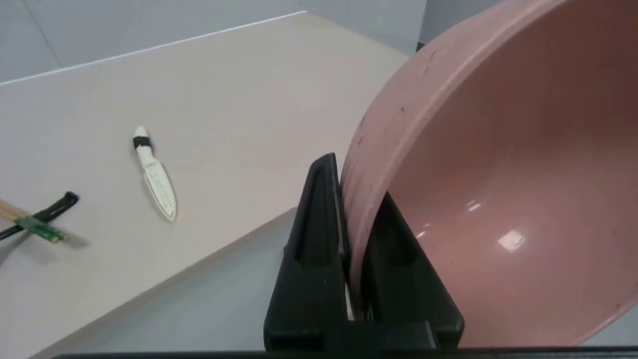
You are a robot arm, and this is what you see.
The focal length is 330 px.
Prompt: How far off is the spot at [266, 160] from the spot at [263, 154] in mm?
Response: 15 mm

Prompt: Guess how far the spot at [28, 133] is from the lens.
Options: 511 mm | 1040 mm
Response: 511 mm

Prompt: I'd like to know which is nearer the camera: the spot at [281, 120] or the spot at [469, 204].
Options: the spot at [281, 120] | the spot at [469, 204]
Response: the spot at [469, 204]

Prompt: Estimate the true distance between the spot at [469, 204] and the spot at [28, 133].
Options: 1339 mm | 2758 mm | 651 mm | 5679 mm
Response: 651 mm

